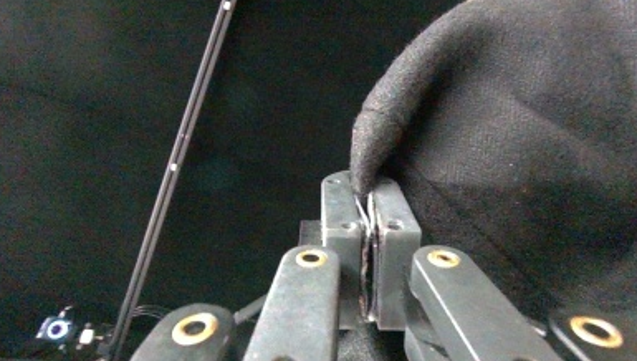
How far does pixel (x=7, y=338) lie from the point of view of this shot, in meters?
1.180 meters.

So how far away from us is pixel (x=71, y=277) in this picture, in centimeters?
It's 118.3 centimeters away.

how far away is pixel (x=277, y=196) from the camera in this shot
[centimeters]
Estimated at 129.7 centimeters.

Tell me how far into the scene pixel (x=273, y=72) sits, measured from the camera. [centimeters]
It's 117.6 centimeters away.

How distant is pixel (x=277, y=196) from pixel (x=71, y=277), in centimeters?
~71.9 centimeters

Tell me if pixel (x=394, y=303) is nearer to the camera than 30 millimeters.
No.

